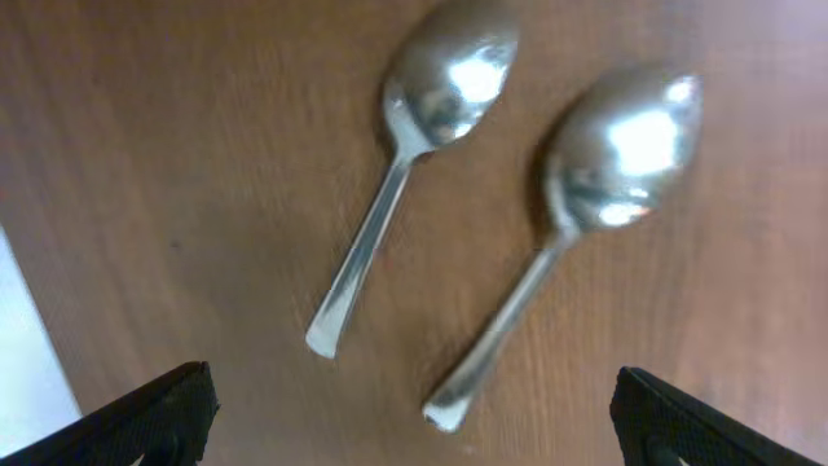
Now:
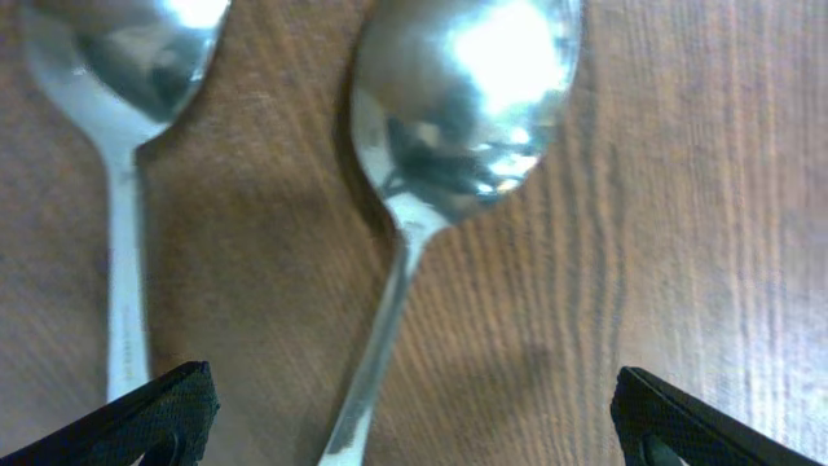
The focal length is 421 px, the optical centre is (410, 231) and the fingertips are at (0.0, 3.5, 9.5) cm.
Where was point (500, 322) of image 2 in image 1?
[601, 307]
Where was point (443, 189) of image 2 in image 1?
[587, 211]
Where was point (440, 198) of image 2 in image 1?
[584, 215]
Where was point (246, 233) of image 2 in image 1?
[452, 216]
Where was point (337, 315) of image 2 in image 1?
[492, 279]
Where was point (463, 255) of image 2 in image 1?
[588, 257]
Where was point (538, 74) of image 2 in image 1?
[660, 157]
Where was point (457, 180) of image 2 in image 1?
[597, 207]
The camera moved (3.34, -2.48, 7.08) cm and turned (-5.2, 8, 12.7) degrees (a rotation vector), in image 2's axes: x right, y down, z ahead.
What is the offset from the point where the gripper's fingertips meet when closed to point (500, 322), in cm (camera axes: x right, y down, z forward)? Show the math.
In image 1: (601, 307)
Lens distortion: small
With the camera's turn undone = (601, 307) rotated by (5.2, -8, -12.7) degrees = (540, 231)
Parallax in y = 231 - 322 = -91 px
Pixels from centre = 231 - 231 = 0 px
Depth = (focal length * move down - pixels from centre * move ahead) / parallax = (421 * (-2.48) - 0 * 7.08) / (-91) = (-1044.08 - 0) / (-91) = -1044.08 / (-91) = 11.5 cm
Right of the camera = (x - centre x) * depth / focal length = (500 - 410) * 11.5 / 421 = 2.5 cm
Down from the camera = (y - centre y) * depth / focal length = (322 - 231) * 11.5 / 421 = 2.5 cm
From the fingertips = (right, down, depth) - fingertips = (2.5, 2.5, 11.5) - (0.0, 3.5, 9.5) = (2.5, -1.0, 2.0) cm
Between the fingers? no
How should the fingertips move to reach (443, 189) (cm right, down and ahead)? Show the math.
In image 1: (587, 211)
Lens distortion: small
With the camera's turn undone = (587, 211) rotated by (5.2, -8, -12.7) degrees = (511, 144)
Parallax in x = 511 - 443 = 68 px
Pixels from centre = 511 - 410 = 101 px
Depth = (focal length * move right - pixels from centre * move ahead) / parallax = (421 * 3.34 - 101 * 7.08) / 68 = (1406.14 - 715.08) / 68 = 691.06 / 68 = 10.2 cm
Right of the camera = (x - centre x) * depth / focal length = (443 - 410) * 10.2 / 421 = 0.8 cm
Down from the camera = (y - centre y) * depth / focal length = (189 - 231) * 10.2 / 421 = -1.0 cm
From the fingertips = (right, down, depth) - fingertips = (0.8, -1.0, 10.2) - (0.0, 3.5, 9.5) = (0.8, -4.5, 0.7) cm
Between the fingers? no
